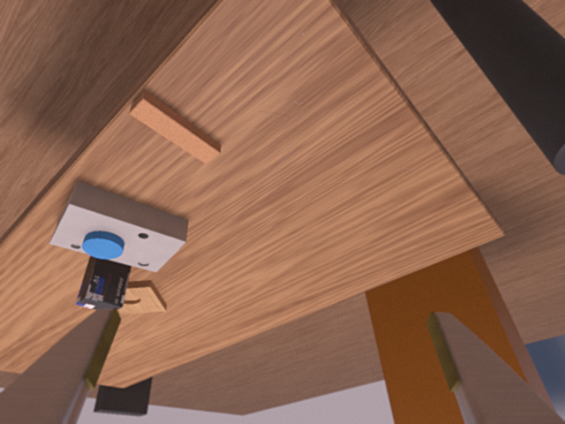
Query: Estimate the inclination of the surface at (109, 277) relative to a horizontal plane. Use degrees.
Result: 90 degrees.
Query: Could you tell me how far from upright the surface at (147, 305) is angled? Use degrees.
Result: 90 degrees.
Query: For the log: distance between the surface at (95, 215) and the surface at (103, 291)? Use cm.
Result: 13.6 centimetres.
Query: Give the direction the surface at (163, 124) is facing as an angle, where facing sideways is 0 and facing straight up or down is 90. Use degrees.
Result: 90 degrees.
